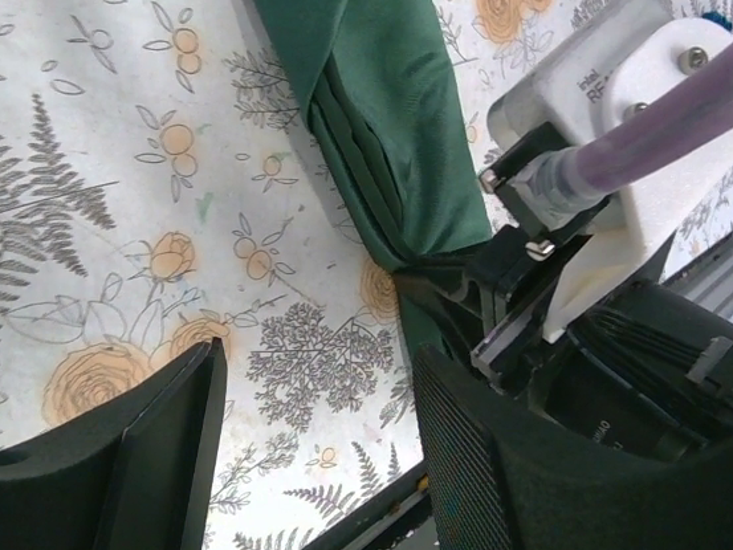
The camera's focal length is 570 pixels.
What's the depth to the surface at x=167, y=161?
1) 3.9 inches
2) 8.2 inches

2) 8.2 inches

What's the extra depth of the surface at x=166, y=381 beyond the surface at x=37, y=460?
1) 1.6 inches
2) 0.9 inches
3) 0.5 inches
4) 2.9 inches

1) 1.6 inches

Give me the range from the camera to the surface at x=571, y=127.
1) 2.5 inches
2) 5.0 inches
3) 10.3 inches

2) 5.0 inches

